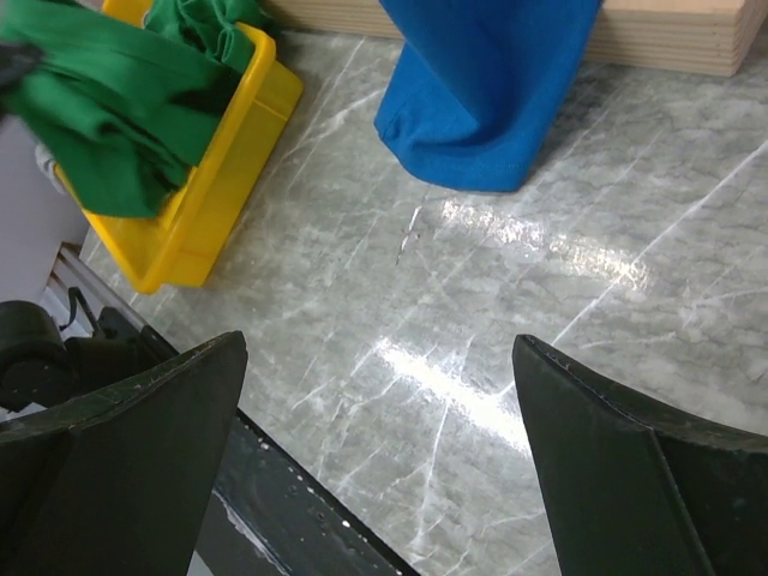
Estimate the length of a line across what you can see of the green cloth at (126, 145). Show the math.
Real span ≈ 14.3 cm
Opposite edges: (126, 24), (126, 216)
Span in pixels = 216 - 24 = 192 px
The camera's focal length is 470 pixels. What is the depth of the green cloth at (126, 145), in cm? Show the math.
Distance = focal length * real span / span in pixels = 470 * 14.3 / 192 = 35.0 cm
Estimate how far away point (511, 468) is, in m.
0.269
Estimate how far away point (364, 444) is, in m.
0.328
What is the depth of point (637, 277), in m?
0.249
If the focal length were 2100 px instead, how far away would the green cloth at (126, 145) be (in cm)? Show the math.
Distance = focal length * real span / span in pixels = 2100 * 14.3 / 192 = 156.4 cm
